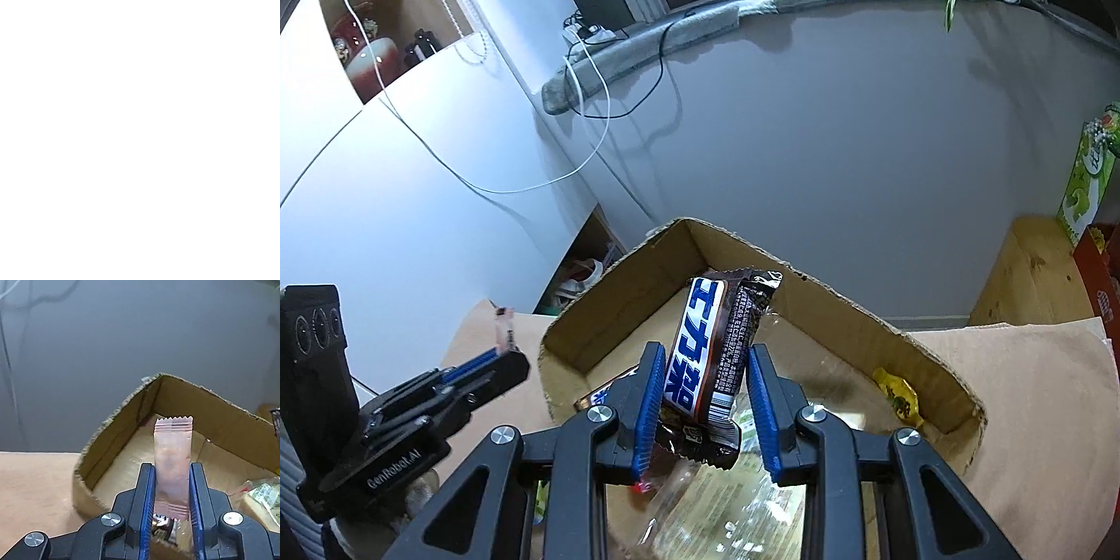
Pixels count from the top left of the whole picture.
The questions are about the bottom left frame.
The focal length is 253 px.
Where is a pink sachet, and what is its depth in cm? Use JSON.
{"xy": [171, 456], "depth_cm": 11.3}
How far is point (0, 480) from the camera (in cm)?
18.7
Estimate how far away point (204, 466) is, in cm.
27.7
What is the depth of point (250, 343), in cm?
67.8
